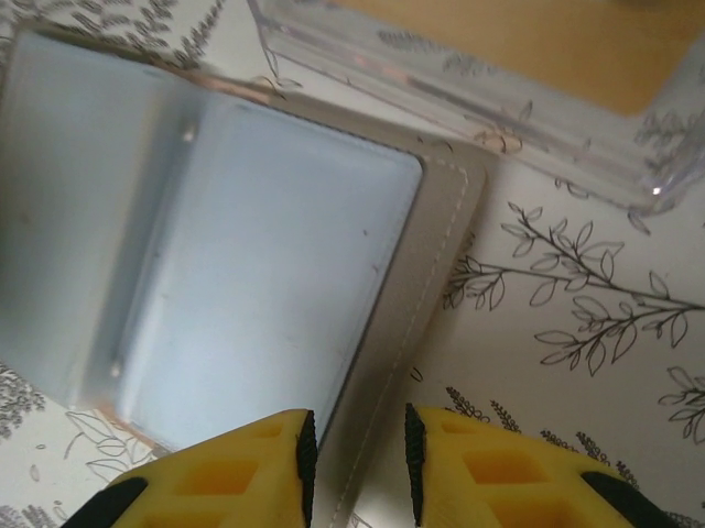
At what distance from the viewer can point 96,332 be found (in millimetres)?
121

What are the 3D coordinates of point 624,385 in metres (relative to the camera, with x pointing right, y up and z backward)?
(0.057, -0.026, -0.090)

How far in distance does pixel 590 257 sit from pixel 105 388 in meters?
0.13

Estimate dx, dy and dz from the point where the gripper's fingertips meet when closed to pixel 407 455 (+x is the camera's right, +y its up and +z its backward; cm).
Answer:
(1.1, -1.0, -0.9)

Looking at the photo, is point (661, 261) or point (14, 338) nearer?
point (661, 261)

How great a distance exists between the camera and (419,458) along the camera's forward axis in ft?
0.29

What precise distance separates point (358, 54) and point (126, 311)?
92 millimetres

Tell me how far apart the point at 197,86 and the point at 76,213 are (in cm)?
5.2

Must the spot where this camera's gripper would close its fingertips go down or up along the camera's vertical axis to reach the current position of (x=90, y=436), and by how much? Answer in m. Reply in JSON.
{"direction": "down", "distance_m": 0.019}

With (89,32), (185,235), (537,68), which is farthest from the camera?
(89,32)

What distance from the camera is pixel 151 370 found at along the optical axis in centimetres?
11.6

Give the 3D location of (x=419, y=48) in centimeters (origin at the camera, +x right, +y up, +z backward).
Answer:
(1.5, 5.0, -10.0)

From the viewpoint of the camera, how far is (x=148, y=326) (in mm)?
116

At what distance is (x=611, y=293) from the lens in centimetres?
9.0

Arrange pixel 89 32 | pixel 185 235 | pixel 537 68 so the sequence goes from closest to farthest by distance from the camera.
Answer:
pixel 537 68 < pixel 185 235 < pixel 89 32

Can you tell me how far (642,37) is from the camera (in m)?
0.07

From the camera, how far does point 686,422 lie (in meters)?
0.09

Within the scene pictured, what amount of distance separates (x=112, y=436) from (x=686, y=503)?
0.15 meters

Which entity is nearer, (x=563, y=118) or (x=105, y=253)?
(x=563, y=118)

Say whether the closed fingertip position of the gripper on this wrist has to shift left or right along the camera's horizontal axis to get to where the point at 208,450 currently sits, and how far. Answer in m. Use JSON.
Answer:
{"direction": "left", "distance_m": 0.026}

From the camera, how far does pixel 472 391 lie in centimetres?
9.9

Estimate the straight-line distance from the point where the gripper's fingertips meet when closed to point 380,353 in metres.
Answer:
0.02

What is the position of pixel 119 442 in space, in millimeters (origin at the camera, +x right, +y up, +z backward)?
(-73, -55, -131)

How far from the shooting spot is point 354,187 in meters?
0.10

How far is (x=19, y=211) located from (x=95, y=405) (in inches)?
2.53

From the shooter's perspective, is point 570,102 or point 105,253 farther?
point 105,253
